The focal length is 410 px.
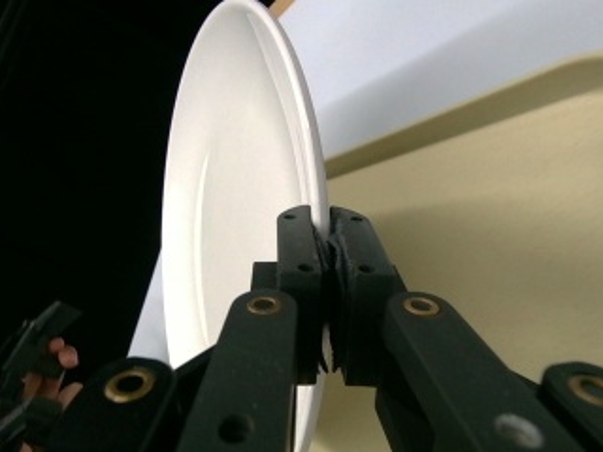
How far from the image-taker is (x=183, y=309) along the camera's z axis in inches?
9.28

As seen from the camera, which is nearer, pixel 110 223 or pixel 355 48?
pixel 355 48

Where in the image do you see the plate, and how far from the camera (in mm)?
[234,189], 204 mm

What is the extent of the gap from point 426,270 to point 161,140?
1.201 meters

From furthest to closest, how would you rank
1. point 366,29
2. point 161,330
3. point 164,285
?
point 161,330 > point 366,29 > point 164,285

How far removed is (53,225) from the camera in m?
1.067

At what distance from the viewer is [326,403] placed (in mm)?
217

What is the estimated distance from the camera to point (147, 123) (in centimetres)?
123.5

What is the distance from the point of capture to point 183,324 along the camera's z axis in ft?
0.760

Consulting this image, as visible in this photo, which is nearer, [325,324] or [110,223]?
[325,324]

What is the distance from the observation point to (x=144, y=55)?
124.5 centimetres

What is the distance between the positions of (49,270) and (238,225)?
107.3 centimetres

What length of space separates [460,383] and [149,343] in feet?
1.661

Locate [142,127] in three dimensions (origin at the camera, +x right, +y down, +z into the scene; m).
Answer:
(-0.485, -0.302, 1.225)

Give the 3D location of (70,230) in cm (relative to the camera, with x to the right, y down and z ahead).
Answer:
(-63.0, 1.3, 108.7)

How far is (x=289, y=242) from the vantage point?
0.287 ft

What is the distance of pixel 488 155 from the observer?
0.591ft

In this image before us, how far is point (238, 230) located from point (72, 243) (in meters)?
1.069
